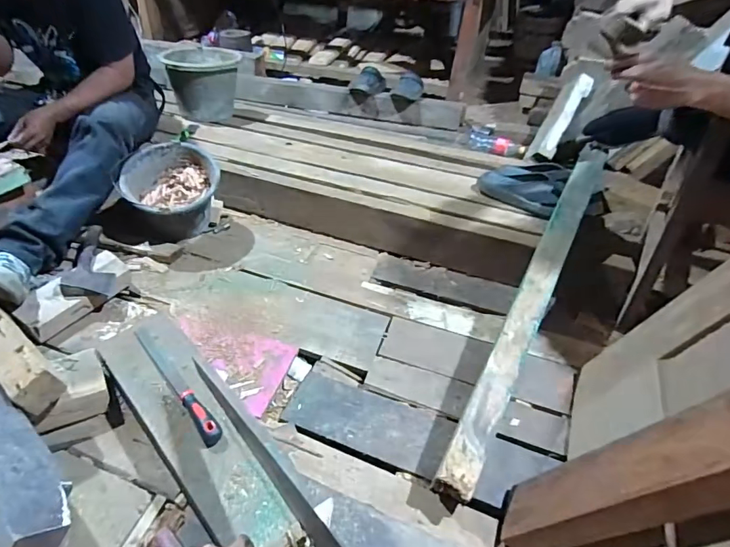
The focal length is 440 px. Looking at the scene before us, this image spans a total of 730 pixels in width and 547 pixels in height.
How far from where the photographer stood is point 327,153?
4.547ft

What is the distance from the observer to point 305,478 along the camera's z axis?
724 millimetres

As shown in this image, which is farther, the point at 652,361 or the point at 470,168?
the point at 470,168

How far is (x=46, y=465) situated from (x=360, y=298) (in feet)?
2.334

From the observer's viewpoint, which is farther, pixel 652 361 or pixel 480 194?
pixel 480 194

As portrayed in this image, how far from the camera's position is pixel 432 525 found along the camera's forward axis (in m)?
0.709

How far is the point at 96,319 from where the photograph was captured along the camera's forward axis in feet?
3.023

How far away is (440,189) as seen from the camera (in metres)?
1.285

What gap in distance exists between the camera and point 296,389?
2.913ft

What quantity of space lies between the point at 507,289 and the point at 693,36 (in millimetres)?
1081

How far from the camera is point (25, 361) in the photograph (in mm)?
642

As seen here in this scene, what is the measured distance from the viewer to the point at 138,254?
3.593 ft

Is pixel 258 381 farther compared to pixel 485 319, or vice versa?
pixel 485 319

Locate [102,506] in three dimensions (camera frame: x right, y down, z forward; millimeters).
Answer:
(-411, 365, 651)

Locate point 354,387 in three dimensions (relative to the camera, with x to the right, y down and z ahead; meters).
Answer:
(-0.025, 0.233, 0.906)

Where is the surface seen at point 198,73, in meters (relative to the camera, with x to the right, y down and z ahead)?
(-0.557, -0.669, 1.435)

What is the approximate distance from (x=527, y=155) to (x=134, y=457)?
1544mm

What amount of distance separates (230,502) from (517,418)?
52.7cm

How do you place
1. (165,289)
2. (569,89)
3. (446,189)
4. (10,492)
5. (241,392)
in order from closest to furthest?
(10,492) < (241,392) < (165,289) < (446,189) < (569,89)

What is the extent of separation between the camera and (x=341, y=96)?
193.0 cm

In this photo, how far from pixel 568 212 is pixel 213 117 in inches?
46.44

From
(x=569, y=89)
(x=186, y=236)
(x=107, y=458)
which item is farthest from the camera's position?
(x=569, y=89)

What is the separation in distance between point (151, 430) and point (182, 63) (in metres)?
1.252
